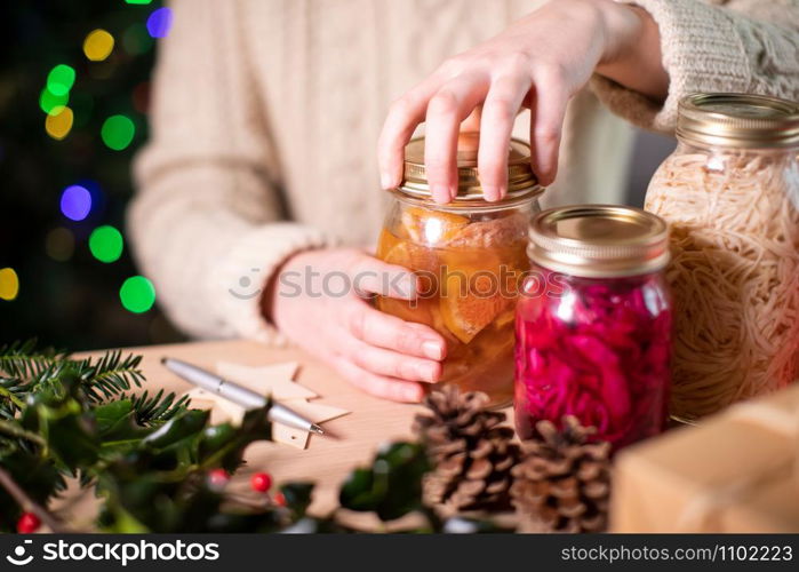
From the viewpoint of this photo, the preserved orange fruit slice at pixel (x=470, y=293) is 0.623 metres away.
The range offset of the metal pen at pixel (x=238, y=395) beyond pixel (x=613, y=402) is 0.098 metres.
From the lens, pixel (x=476, y=419) is about 0.568 metres away.
The picture puts the pine cone at pixel (x=465, y=452) at a depth of 0.562 metres.
In the comparison between pixel (x=310, y=317) and the glass jar of preserved fruit at pixel (x=463, y=262), the closer to the camera is the glass jar of preserved fruit at pixel (x=463, y=262).
